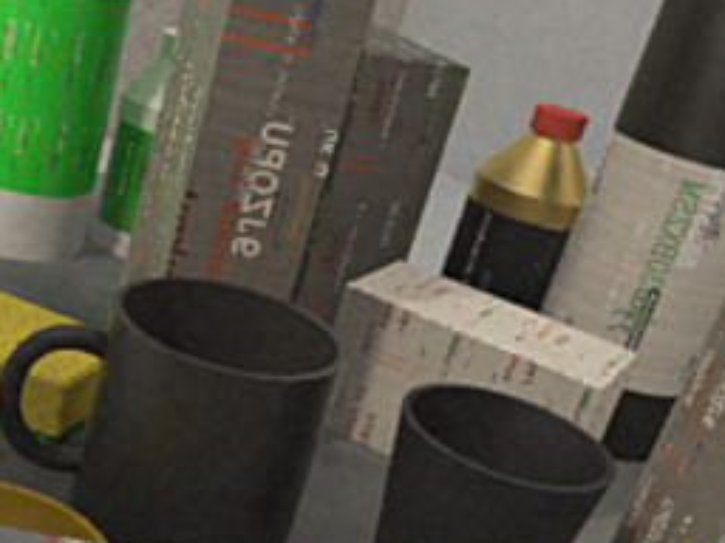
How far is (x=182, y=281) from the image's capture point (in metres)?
0.483

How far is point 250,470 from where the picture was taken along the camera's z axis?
42.7cm

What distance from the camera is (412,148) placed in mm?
702

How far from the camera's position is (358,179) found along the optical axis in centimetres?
69.3

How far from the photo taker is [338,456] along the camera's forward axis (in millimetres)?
576

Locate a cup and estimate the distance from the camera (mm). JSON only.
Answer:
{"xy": [474, 524], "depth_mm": 404}
